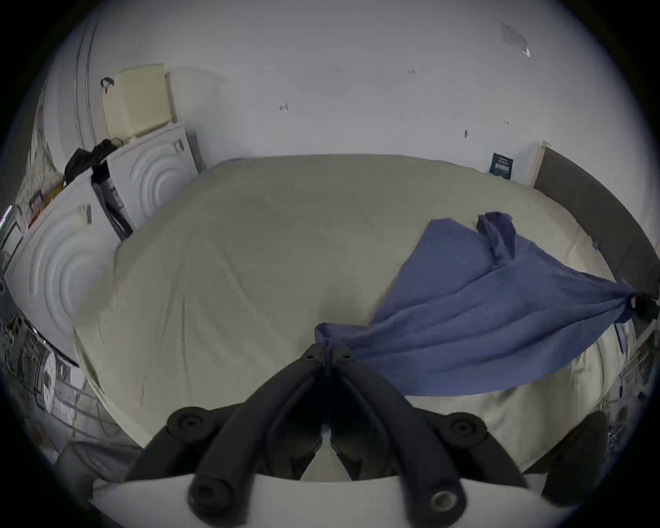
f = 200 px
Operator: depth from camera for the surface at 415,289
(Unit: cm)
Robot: 26.3 centimeters
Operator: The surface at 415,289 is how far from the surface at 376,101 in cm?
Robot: 95.0 centimeters
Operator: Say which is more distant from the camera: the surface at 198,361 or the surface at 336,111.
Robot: the surface at 336,111
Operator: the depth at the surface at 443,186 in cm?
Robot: 54.6 centimeters
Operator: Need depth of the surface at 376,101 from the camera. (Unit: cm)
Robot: 71.5 centimeters
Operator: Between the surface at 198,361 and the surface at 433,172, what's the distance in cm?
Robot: 90.3 centimeters
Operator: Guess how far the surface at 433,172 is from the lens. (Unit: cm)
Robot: 66.0 centimeters
